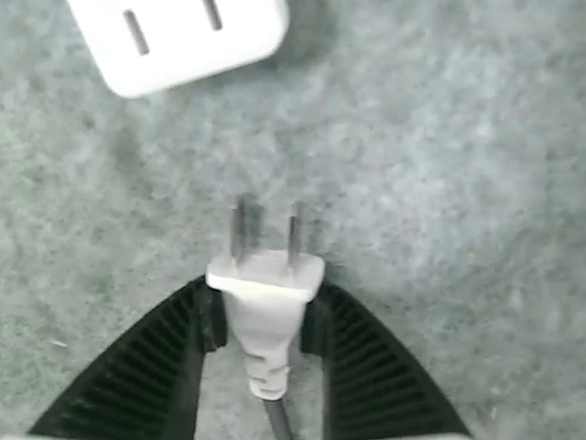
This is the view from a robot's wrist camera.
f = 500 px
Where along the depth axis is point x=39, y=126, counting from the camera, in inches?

It's about 4.1 inches away.

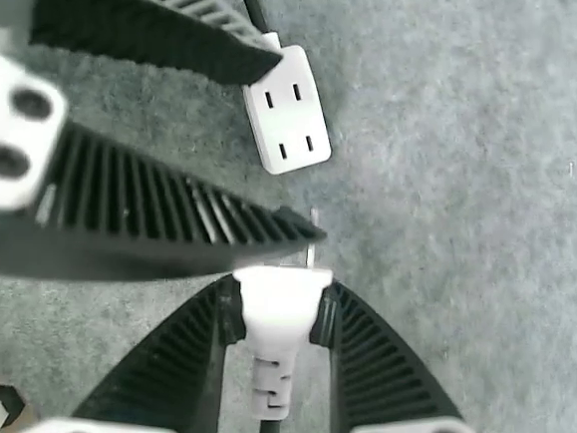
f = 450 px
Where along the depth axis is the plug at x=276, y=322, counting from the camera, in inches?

It's about 4.8 inches away.

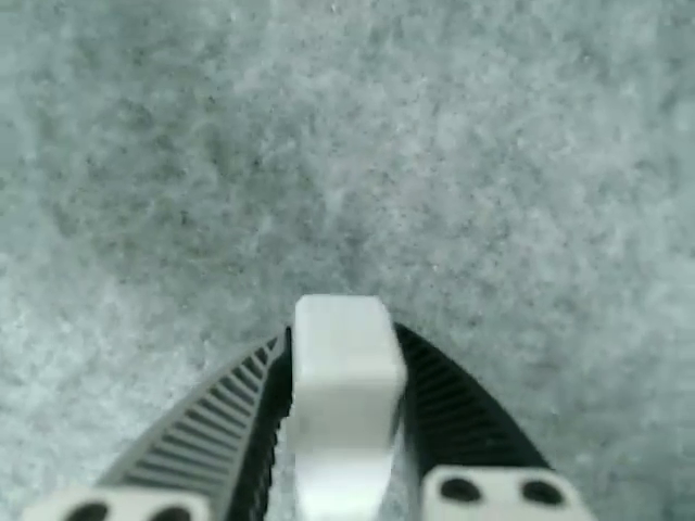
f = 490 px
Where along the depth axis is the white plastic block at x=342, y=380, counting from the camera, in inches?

It's about 3.9 inches away.

